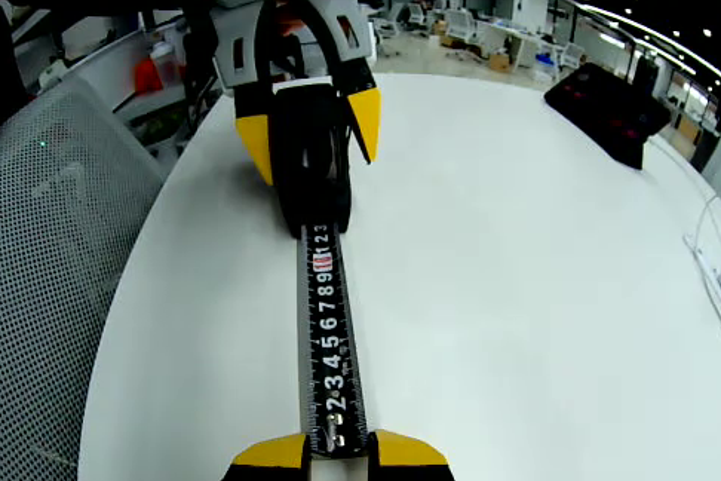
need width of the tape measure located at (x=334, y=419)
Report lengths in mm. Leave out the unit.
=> 25
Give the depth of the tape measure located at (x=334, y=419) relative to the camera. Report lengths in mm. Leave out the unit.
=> 120
